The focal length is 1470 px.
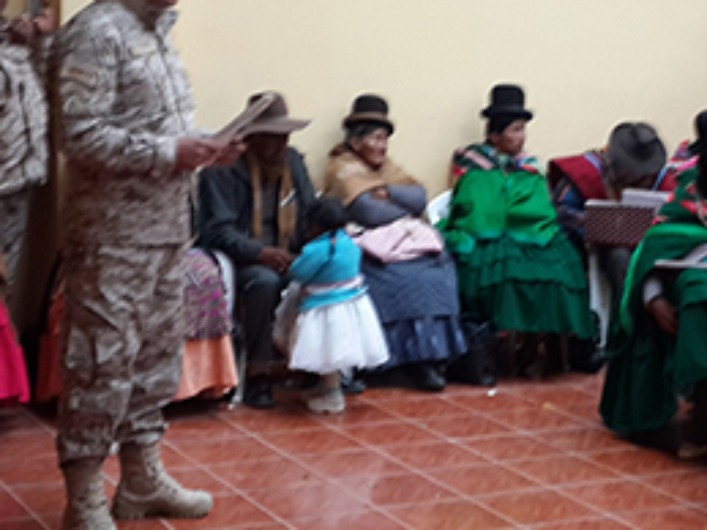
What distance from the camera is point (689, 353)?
18.1 feet

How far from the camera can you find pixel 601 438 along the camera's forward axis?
6000 millimetres

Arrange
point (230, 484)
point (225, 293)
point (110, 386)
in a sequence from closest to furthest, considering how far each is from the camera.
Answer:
point (110, 386)
point (230, 484)
point (225, 293)

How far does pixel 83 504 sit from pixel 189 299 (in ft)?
5.80

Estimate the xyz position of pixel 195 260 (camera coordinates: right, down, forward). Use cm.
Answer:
(-66, -2, 612)

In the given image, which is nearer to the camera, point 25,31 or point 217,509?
point 217,509

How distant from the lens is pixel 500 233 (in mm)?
6908

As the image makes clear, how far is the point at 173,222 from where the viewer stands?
4336 millimetres

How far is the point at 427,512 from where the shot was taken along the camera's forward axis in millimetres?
4958

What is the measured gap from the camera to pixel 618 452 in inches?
228

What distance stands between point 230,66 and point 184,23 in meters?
0.30

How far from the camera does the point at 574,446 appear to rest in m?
5.85

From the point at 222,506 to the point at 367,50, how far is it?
294cm

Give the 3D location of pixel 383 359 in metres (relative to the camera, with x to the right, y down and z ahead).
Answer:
(0.13, 0.40, 6.30)

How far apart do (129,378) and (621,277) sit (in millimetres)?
3271

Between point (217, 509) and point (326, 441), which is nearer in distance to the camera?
point (217, 509)

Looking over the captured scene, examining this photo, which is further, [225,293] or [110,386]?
[225,293]

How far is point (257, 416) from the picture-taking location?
6.19 metres

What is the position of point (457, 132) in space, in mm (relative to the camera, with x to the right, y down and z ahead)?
(529, -674, 7443)

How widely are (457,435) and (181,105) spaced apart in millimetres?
2190

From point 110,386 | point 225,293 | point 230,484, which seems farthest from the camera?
point 225,293

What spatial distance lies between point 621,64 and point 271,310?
2710 mm

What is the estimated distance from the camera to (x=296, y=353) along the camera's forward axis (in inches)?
240
